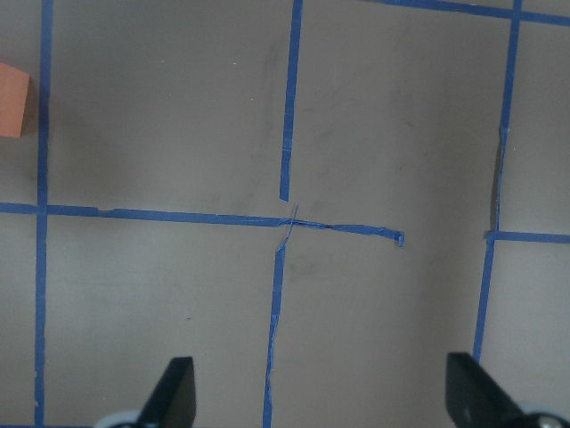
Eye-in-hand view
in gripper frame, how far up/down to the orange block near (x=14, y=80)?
0.159 m up.
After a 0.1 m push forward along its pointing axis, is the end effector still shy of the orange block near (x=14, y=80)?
Yes.
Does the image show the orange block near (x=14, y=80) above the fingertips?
Yes.
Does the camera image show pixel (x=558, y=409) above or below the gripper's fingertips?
Below.
